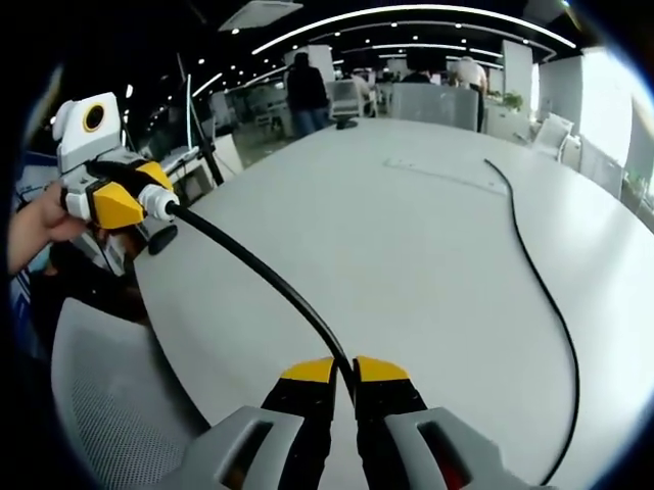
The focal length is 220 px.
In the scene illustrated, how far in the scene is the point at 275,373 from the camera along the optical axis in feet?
0.615

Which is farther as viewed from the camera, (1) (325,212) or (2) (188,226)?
(2) (188,226)

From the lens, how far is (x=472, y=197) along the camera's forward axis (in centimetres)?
34.9

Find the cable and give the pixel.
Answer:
(261,268)

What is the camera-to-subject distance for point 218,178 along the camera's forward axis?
696mm

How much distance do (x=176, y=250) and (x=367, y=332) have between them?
422 millimetres

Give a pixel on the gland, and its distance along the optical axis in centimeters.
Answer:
(158, 203), 8.9 centimeters

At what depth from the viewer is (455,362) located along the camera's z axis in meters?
0.166

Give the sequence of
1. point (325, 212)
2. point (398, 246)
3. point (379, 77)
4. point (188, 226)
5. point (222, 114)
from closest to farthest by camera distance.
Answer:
point (398, 246)
point (325, 212)
point (188, 226)
point (379, 77)
point (222, 114)

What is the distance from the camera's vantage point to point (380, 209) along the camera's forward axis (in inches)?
13.96

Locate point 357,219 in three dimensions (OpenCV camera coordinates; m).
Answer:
(0.033, -0.054, 0.343)

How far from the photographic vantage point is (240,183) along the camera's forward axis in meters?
0.560

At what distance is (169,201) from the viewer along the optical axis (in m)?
0.094

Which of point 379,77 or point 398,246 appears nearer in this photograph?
point 398,246

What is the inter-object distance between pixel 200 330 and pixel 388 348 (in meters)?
0.233

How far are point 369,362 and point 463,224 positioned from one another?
0.294 m

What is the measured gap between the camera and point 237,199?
481 mm

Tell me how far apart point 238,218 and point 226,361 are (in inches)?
11.70

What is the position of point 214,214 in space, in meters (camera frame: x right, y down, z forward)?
(-0.291, -0.092, 0.450)
